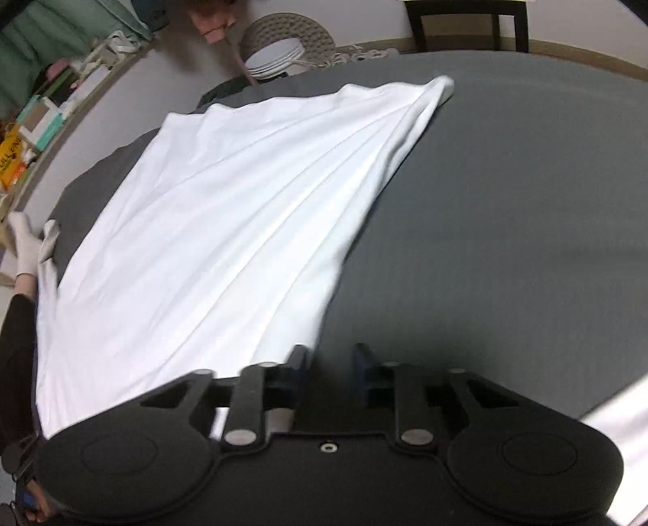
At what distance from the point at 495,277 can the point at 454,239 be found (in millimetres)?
41

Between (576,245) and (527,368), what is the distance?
0.321ft

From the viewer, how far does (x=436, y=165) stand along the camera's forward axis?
0.23m

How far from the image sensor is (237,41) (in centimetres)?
114.5

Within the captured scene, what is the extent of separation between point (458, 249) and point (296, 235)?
119mm

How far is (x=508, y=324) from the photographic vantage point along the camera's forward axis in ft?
0.55

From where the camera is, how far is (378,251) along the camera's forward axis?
222 millimetres

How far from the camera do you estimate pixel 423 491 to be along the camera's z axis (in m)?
0.04

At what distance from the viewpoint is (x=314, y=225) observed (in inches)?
9.24

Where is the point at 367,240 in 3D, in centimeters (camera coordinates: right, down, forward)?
(2.7, -3.2, 22.9)

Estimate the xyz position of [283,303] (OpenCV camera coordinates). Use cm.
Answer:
(-3.0, 1.3, 18.8)

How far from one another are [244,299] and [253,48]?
161.2 cm

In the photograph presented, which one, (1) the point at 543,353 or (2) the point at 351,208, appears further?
(2) the point at 351,208

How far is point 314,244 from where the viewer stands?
8.91 inches

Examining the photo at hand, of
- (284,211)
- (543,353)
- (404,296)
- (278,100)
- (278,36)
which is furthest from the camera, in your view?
(278,36)

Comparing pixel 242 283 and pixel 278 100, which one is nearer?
pixel 242 283

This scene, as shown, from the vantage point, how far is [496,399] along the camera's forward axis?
73 mm

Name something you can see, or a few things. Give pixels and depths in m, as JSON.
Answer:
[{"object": "grey bed", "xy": [506, 202], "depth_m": 0.198}]
